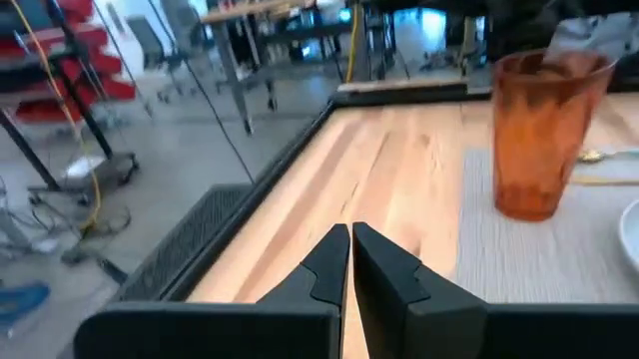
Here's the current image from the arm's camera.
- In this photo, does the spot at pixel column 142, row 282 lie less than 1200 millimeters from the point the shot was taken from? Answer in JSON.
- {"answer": true}
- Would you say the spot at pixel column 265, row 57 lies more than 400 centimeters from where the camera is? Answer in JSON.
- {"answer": false}
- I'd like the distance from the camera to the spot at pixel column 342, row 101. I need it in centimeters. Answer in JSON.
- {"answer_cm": 74.4}
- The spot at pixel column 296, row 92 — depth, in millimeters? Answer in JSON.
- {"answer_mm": 3801}
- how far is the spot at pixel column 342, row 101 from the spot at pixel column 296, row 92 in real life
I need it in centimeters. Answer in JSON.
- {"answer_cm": 320.2}
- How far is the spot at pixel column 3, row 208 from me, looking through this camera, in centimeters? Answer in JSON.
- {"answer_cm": 203.7}
